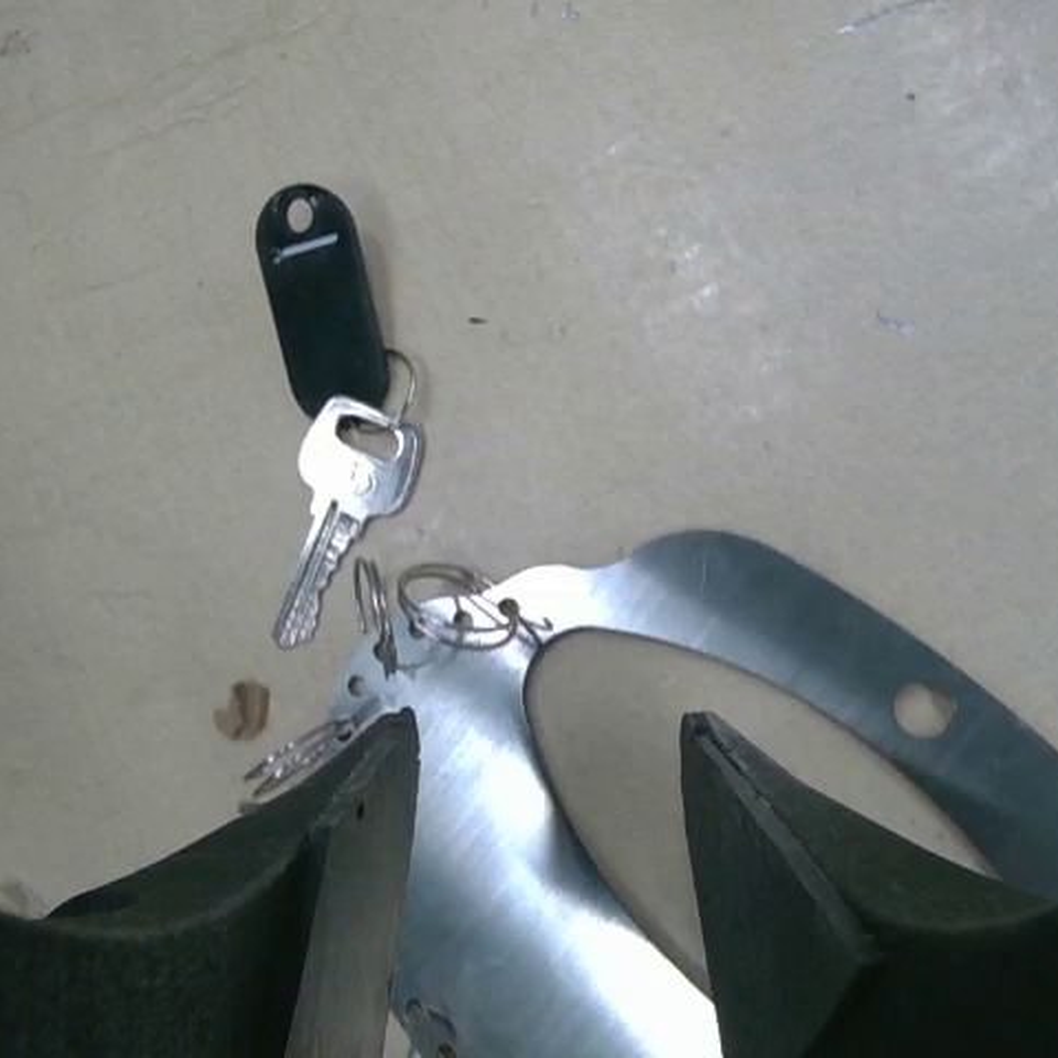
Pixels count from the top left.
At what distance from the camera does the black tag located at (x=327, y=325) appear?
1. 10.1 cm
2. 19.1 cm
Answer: 2
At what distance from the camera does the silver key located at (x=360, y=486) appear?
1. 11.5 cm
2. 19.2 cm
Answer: 2
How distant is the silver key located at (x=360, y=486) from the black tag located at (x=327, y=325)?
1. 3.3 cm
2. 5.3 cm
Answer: 1
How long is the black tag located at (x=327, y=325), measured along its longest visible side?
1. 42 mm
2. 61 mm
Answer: 1
